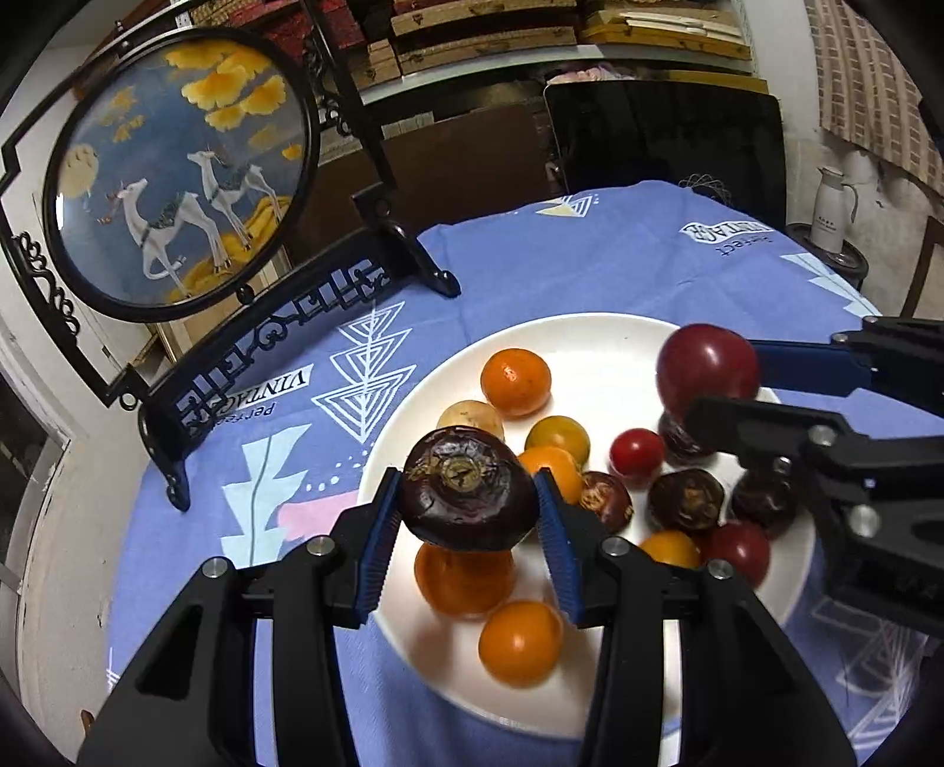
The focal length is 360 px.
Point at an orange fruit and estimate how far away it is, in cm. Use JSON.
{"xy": [515, 382], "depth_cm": 21.6}
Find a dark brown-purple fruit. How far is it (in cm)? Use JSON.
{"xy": [469, 490], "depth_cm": 10.4}
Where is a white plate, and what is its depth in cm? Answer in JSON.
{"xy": [596, 348], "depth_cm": 24.5}
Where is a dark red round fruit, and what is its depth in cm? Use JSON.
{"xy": [708, 364], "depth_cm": 9.5}
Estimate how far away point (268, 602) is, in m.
0.060
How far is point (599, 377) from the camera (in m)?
0.238
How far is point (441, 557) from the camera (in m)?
0.142
